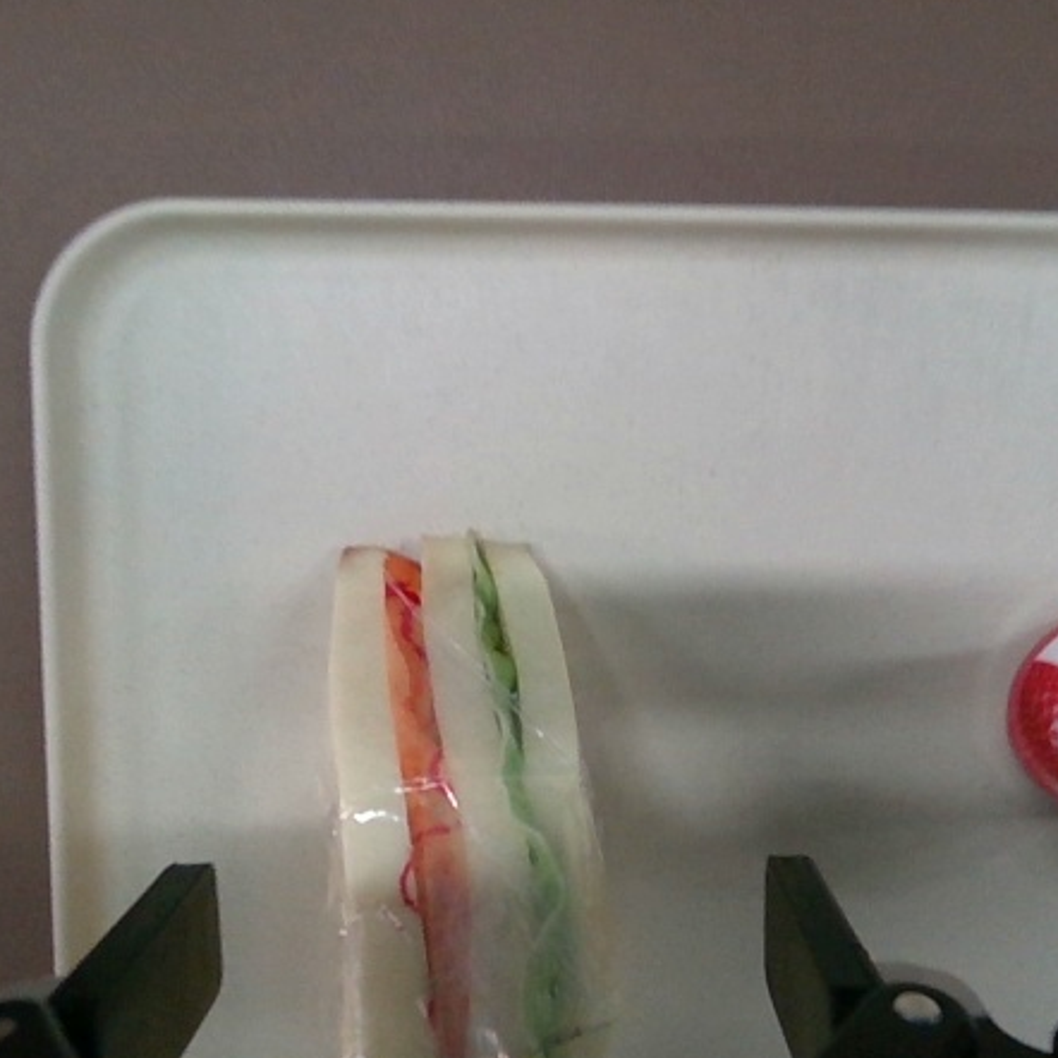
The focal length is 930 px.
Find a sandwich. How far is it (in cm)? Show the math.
Position in the image: (470, 853)
Opposite edges: (340, 818), (589, 813)
Size in the image = sqrt((589 - 340)^2 + (818 - 813)^2) = 249 px
Physical size ≈ 4.6 cm
Depth = focal length * physical size / size in the image = 930 * 4.6 / 249 = 17.2 cm
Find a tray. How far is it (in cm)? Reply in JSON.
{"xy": [812, 458], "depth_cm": 22.2}
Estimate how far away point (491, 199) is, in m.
0.218
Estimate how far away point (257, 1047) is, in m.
0.233
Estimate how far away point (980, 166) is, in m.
0.218
